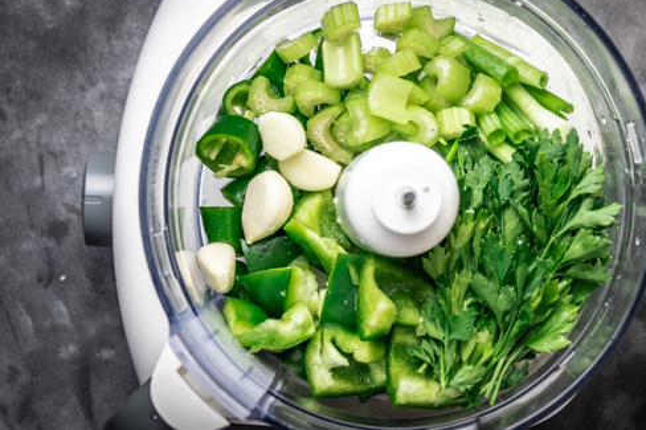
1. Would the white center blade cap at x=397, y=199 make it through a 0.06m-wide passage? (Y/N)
Y
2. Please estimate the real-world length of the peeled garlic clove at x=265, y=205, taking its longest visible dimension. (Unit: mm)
27mm
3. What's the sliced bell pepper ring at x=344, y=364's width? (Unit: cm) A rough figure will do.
3cm
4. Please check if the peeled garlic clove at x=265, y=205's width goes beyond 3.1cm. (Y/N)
N
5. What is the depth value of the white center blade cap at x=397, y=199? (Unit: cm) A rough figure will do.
39cm
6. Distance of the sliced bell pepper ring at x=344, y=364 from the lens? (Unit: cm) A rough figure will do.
41cm
